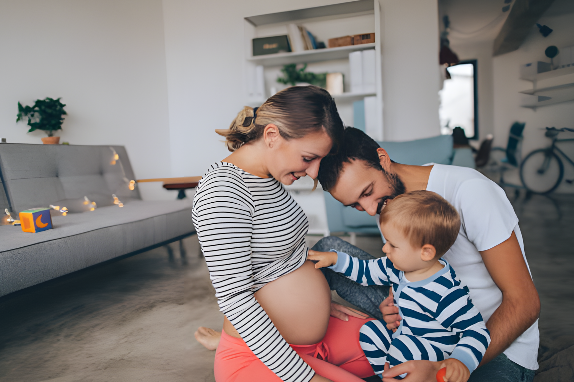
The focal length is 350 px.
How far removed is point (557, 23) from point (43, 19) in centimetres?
515

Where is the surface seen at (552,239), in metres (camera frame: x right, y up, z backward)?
(2.15, -0.39, -2.84)

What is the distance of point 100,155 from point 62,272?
4.65 ft

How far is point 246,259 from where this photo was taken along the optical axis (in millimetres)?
711

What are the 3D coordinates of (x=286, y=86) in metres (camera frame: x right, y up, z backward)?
(0.00, 1.09, -3.68)

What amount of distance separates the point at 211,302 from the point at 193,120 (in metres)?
2.88

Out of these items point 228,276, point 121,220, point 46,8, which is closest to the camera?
point 228,276

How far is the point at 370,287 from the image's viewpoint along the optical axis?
3.82ft

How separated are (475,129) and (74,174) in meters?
7.49

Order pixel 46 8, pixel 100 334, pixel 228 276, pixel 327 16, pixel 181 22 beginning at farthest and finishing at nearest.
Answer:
pixel 181 22 → pixel 327 16 → pixel 46 8 → pixel 100 334 → pixel 228 276

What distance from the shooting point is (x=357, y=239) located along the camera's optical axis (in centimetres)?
301

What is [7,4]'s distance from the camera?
8.70 ft

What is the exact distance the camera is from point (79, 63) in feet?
10.7

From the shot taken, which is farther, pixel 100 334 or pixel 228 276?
pixel 100 334

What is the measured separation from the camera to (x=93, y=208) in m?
2.47

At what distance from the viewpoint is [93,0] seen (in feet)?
11.2

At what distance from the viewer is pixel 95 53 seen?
3.42 meters

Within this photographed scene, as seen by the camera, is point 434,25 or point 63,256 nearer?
point 63,256

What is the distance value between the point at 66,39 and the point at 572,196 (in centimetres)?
573

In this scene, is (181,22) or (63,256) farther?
(181,22)

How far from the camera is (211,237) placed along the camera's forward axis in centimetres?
69

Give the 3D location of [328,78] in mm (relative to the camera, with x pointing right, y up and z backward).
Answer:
(392, 1061, -3312)

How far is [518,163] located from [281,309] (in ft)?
19.6
